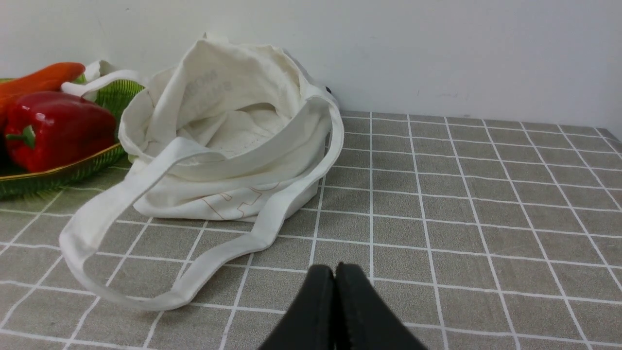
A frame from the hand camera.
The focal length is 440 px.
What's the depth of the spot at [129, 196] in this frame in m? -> 0.266 meters
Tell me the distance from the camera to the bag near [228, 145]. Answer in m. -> 0.468 meters
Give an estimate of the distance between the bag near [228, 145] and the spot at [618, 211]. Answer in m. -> 0.393 meters
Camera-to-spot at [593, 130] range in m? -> 0.570 meters
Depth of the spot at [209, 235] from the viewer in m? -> 0.358 meters
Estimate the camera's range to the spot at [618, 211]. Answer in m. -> 0.426 meters
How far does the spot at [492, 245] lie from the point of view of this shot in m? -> 0.374 meters
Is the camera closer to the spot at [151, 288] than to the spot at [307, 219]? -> yes
